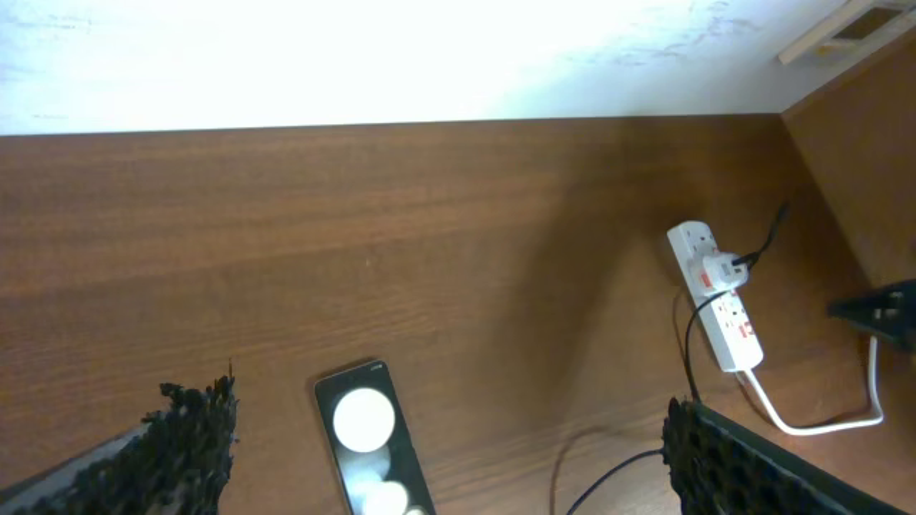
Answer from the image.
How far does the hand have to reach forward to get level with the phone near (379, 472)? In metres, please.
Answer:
0.222 metres
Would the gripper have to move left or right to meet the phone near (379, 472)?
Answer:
left
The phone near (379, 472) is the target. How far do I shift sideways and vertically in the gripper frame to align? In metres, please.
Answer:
0.072 metres to the left, 0.288 metres down
